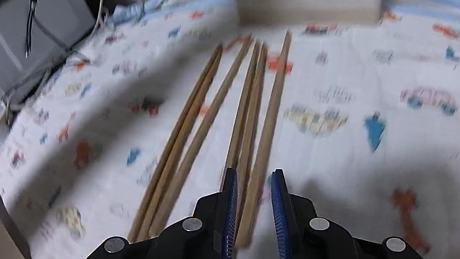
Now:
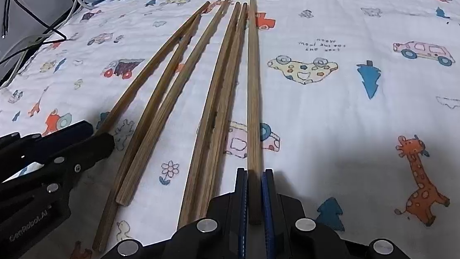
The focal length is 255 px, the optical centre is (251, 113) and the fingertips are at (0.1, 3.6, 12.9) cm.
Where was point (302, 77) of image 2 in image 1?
[314, 130]
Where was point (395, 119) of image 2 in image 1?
[394, 172]
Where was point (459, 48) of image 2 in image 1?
out of view
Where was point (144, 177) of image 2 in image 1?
[172, 214]
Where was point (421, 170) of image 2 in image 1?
[410, 220]
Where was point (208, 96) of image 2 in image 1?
[230, 144]
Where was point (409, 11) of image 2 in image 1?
[420, 53]
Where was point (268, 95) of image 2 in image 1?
[283, 147]
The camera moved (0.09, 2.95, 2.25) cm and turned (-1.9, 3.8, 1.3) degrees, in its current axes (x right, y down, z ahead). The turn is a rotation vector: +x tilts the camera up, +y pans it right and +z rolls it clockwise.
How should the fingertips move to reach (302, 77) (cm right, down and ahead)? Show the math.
Match in image 1: (314, 130)
Lens distortion: small
Corrected for the turn = (314, 130) rotated by (1.9, -3.8, -1.3) degrees = (297, 120)
Shift in y = 120 - 77 = 43 px
Pixels from centre = 120 - 113 = 7 px
Depth = (focal length · move down - pixels from centre · move ahead) / shift = (255 · 2.95 - 7 · 2.25) / 43 = (752.25 - 15.75) / 43 = 736.5 / 43 = 17.1 cm
Right of the camera = (x - centre x) · depth / focal length = (302 - 251) · 17.1 / 255 = 3.4 cm
Down from the camera = (y - centre y) · depth / focal length = (77 - 113) · 17.1 / 255 = -2.4 cm
From the fingertips = (right, down, depth) - fingertips = (3.4, -2.4, 17.1) - (0.1, 3.6, 12.9) = (3.3, -6.0, 4.2) cm
Is that point where the fingertips would close? no
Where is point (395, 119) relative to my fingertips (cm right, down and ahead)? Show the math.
Match in image 1: (394, 172)
Lens distortion: too large to triangulate
Estimated depth ≈ 13.5 cm
Right of the camera ≈ 8.7 cm
Down from the camera ≈ 0.4 cm
From the fingertips = (right, down, depth) - fingertips = (8.7, 0.4, 13.5) - (0.1, 3.6, 12.9) = (8.6, -3.2, 0.6) cm
Is that point where the fingertips would close? no
